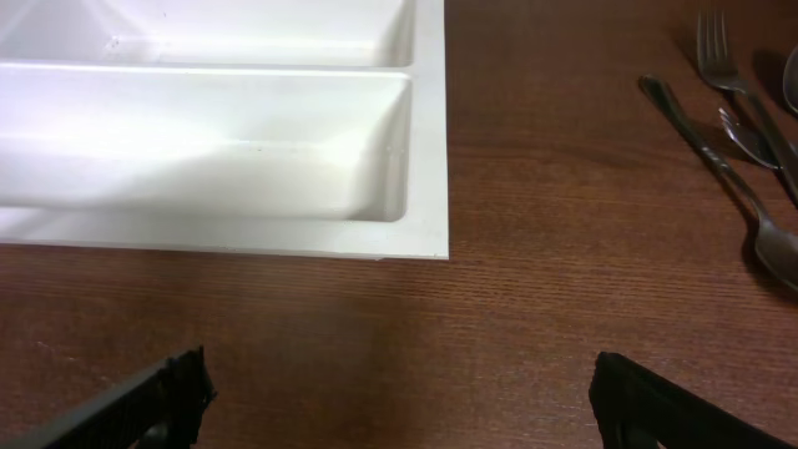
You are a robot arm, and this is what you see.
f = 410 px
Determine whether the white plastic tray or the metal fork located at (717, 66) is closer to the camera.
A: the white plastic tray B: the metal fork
A
